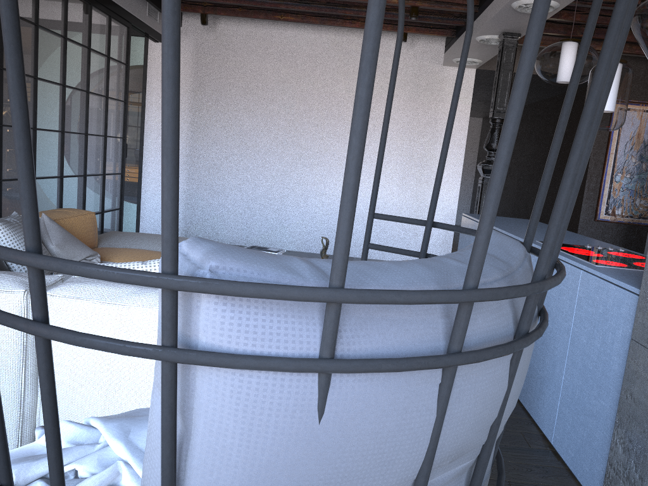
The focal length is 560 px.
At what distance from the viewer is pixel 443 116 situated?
22.3 feet

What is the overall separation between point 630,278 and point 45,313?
2214mm

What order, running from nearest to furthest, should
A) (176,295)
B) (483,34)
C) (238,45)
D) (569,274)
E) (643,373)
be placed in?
(176,295) → (643,373) → (569,274) → (483,34) → (238,45)

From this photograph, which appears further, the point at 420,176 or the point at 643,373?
the point at 420,176

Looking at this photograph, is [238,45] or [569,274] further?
[238,45]

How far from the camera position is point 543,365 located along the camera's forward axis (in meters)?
2.72

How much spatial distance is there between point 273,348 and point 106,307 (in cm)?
163

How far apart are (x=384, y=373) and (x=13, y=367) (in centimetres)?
187

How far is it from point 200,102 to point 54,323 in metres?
5.41

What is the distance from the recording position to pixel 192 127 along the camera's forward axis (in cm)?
692

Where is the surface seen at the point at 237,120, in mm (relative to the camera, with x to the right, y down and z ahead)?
(-1059, -1546, 6882)

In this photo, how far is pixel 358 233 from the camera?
704 cm

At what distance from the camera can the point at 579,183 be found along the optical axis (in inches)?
24.9

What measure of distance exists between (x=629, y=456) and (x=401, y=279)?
5.88 ft

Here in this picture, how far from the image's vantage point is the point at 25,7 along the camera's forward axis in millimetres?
3967

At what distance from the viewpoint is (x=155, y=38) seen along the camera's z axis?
658cm

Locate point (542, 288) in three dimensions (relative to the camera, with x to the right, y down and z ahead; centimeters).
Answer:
(20, 4, 51)

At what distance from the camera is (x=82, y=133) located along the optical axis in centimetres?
499

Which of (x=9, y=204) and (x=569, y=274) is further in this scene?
(x=9, y=204)

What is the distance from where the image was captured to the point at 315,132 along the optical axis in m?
6.87

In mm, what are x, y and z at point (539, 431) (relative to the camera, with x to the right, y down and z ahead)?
(1028, 884, 2676)

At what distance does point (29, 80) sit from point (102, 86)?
4.13ft

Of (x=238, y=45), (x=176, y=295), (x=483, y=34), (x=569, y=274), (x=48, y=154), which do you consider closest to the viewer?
(x=176, y=295)
